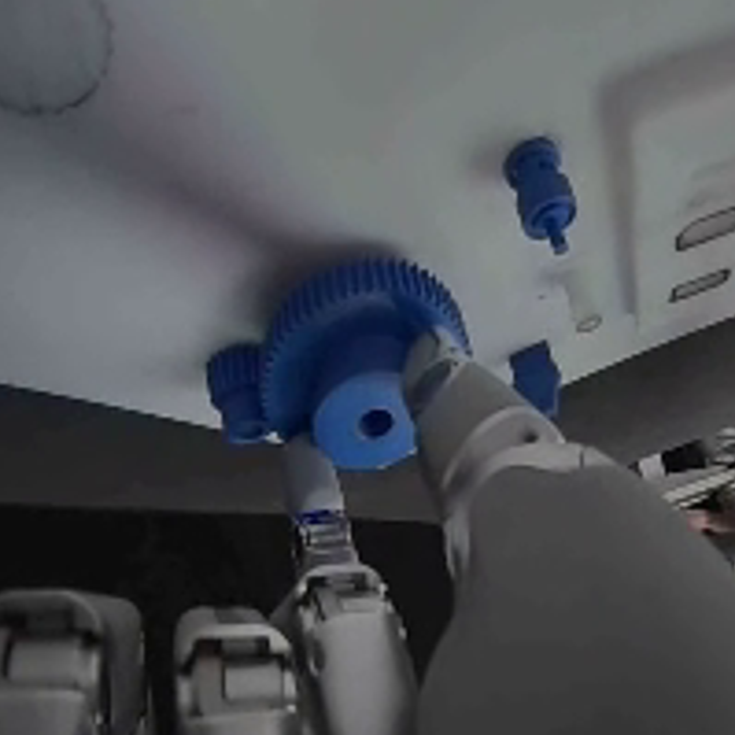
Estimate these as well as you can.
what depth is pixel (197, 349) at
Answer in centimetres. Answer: 15.2
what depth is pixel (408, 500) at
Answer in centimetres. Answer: 42.7
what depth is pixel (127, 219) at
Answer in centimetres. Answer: 10.2
